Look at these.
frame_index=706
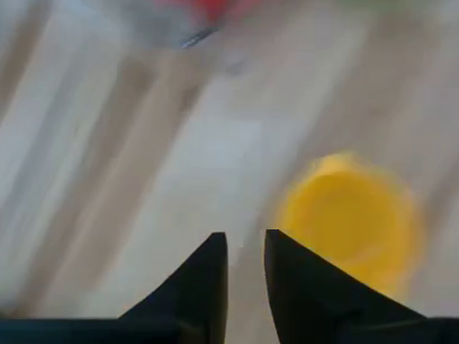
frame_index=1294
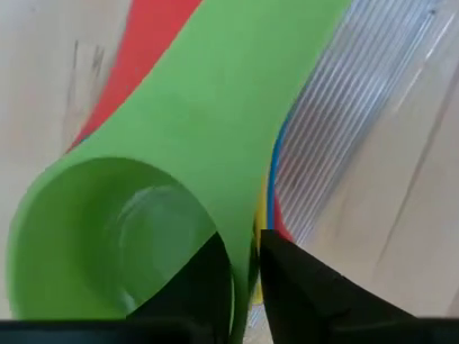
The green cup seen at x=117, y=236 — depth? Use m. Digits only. 0.142
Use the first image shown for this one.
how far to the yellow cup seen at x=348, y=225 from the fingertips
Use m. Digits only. 0.157
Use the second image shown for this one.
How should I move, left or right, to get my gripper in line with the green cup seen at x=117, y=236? left
